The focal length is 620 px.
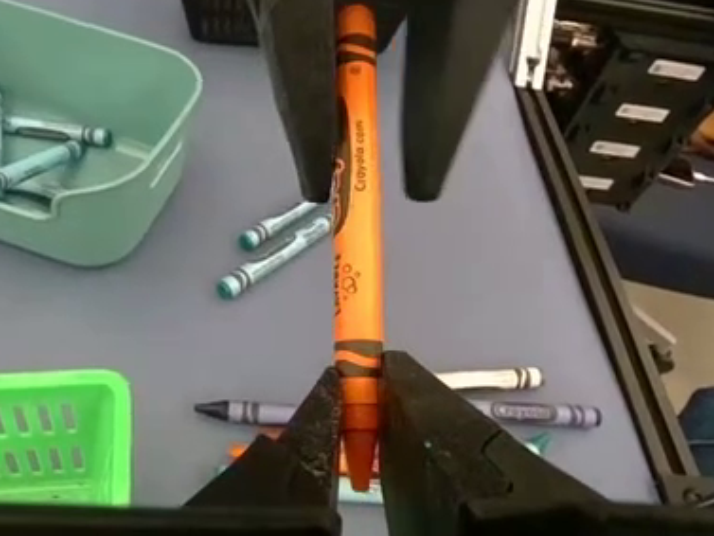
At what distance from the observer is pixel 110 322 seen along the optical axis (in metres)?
0.25

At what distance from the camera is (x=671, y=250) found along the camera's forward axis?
89.1 centimetres

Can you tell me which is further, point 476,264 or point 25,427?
point 476,264

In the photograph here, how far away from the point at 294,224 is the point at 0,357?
0.486 ft

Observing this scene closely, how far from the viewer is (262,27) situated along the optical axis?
0.11 meters

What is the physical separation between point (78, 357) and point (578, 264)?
0.25 meters

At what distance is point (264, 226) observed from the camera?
292 mm

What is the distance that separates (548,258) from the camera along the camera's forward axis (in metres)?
0.34

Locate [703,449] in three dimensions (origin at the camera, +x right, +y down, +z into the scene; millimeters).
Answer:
(257, 137, 493)

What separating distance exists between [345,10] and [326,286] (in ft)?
0.57

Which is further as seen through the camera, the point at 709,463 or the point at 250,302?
the point at 709,463

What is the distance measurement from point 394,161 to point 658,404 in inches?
7.03

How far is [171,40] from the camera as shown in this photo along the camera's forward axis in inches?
15.23

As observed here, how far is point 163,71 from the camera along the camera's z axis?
11.09 inches

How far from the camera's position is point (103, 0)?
39.9cm

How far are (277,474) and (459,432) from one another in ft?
0.08

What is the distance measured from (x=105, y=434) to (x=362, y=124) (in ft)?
0.40

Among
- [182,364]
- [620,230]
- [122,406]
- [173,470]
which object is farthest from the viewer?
[620,230]

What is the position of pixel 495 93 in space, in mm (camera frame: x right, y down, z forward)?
(90, -116, 427)

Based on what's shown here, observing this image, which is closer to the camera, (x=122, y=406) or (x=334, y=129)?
(x=334, y=129)

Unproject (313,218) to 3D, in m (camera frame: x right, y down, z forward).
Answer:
(-0.023, -0.025, 0.314)

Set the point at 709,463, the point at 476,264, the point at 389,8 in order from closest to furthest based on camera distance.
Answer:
the point at 476,264
the point at 389,8
the point at 709,463

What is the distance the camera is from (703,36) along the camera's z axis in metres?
0.53
